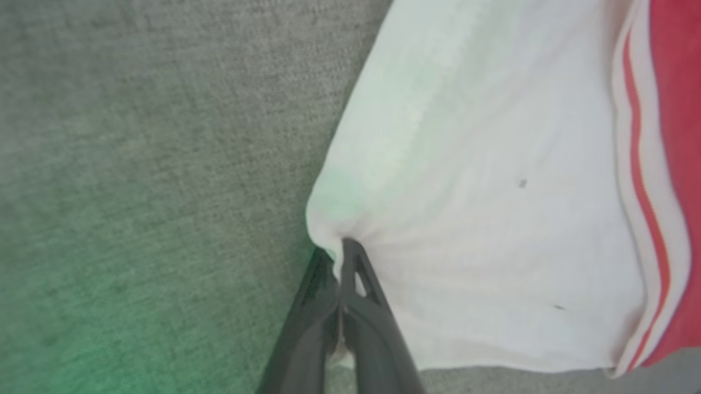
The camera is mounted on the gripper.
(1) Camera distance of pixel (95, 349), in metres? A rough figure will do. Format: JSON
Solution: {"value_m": 0.07}
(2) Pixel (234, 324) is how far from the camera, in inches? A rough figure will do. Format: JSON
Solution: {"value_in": 3}
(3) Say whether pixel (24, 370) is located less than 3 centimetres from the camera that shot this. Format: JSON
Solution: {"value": false}
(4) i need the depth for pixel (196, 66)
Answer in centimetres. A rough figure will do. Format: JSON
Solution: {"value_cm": 6}
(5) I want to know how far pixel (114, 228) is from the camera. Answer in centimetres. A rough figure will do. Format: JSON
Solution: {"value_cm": 7}
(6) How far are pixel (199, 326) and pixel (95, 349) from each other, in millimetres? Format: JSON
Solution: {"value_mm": 21}
